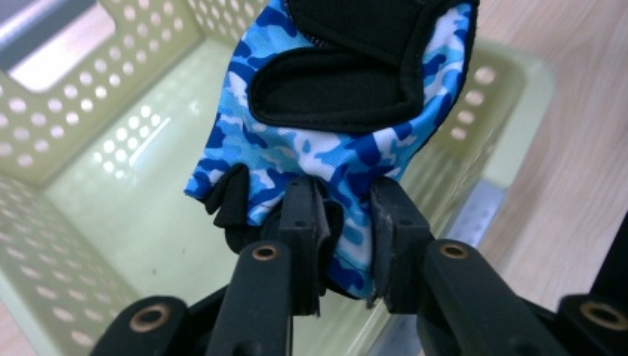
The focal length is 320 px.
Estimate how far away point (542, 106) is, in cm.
12.6
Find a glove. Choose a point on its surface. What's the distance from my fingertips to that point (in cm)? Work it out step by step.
Where the fingertips would meet: at (341, 199), depth ≈ 11.4 cm
Glove: at (342, 83), depth ≈ 9.2 cm
Forward = object depth - fingertip depth = 9.2 - 11.4 = -2.2 cm
Right of the fingertips ≈ -0.1 cm
Down from the fingertips ≈ -3.4 cm
Straight-line distance = sqrt(forward^2 + right^2 + down^2) = sqrt((-2.2)^2 + (-0.1)^2 + (-3.4)^2) = 4.1 cm
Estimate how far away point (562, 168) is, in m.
0.197
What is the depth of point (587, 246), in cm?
17.6
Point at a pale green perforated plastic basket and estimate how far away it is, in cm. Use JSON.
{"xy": [110, 241], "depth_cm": 22.4}
